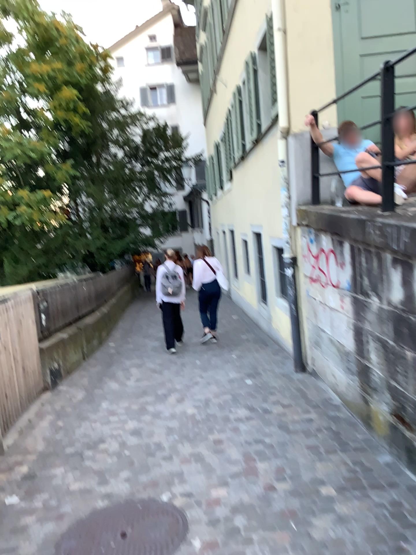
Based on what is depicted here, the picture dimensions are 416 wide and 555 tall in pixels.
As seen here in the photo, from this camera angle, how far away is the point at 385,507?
2545 millimetres

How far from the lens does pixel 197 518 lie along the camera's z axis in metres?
2.64

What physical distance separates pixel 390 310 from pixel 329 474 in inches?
44.0

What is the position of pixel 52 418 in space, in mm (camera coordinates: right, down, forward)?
(-1560, 1478, 4637)

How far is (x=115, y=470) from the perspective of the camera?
3.36 meters

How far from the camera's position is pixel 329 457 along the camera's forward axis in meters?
3.16

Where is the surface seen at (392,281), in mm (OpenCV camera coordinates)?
(1143, 64, 2846)

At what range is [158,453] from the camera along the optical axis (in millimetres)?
3566

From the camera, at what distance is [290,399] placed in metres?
4.46

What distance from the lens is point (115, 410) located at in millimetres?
4723

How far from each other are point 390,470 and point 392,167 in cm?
195

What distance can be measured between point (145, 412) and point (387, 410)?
7.88 feet

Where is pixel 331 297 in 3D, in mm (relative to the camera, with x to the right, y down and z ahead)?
(1115, 229, 4129)

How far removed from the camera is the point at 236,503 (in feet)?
9.01

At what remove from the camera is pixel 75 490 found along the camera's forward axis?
313 cm

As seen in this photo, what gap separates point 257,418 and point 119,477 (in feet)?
4.41

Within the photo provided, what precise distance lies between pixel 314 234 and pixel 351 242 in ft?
3.45
